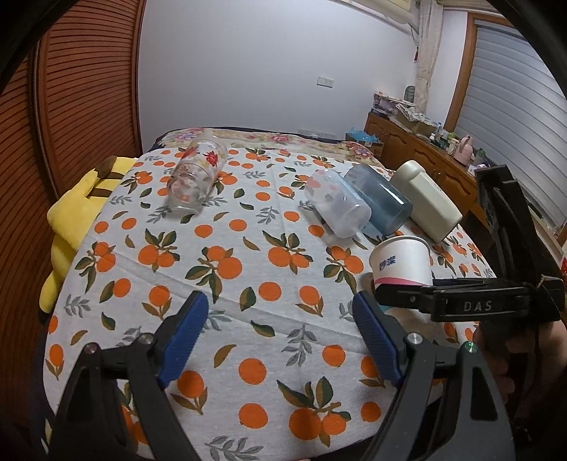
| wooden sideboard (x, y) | column 425, row 156 |
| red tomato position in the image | Red tomato not visible. |
